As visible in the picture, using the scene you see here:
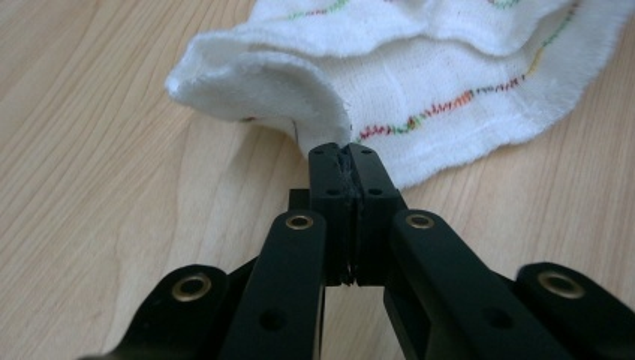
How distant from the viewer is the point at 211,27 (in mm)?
169

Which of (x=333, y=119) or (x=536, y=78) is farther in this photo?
(x=536, y=78)

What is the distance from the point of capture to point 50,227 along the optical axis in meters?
0.13

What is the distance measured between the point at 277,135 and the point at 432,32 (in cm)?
8.5

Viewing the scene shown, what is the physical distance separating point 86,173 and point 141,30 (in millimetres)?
82

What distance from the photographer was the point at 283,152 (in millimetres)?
139

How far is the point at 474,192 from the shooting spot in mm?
127

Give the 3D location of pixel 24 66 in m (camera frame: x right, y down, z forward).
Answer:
(-0.152, -0.059, 0.168)

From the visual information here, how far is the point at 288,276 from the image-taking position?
5.9cm

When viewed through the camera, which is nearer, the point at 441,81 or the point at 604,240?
the point at 604,240

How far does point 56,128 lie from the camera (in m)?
0.15

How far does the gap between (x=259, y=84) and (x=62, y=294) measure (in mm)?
112

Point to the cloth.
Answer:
(418, 83)

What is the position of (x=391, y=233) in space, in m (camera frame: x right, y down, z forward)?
(0.017, 0.012, 0.076)

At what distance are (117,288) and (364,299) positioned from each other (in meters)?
0.09

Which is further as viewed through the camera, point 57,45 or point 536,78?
point 57,45

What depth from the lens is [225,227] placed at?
0.13 m

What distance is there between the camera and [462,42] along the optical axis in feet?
0.49
